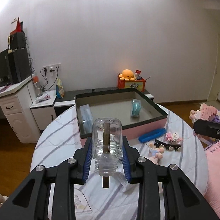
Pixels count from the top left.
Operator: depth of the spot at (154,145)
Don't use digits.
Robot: Twenty-nine centimetres.
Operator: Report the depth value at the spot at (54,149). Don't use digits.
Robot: Twenty-six centimetres.
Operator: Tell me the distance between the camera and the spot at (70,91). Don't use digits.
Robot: One hundred thirty-five centimetres.
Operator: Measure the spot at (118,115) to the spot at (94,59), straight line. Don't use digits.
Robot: One hundred six centimetres.
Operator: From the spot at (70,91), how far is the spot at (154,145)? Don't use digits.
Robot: One hundred twenty-nine centimetres.
